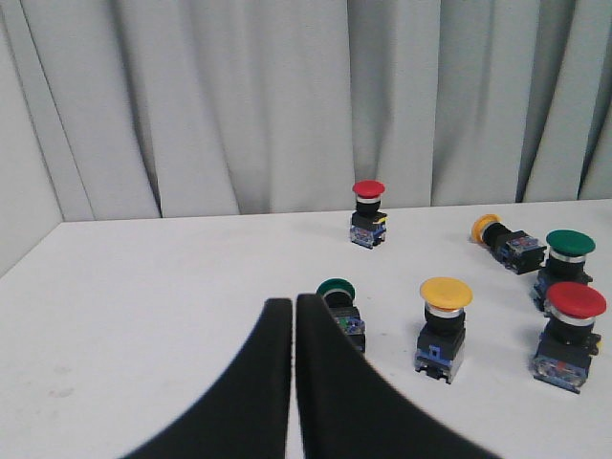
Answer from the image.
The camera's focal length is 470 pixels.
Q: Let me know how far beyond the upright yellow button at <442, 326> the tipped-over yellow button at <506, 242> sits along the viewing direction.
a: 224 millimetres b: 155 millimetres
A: b: 155 millimetres
